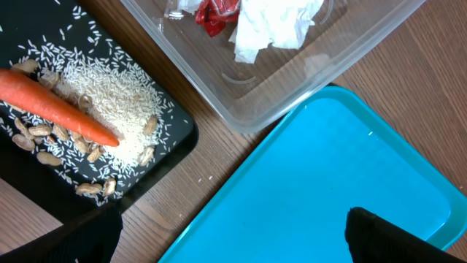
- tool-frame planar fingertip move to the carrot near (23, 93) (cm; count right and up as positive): [-20, 1]
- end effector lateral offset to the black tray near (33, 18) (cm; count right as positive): -20
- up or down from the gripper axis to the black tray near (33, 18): up
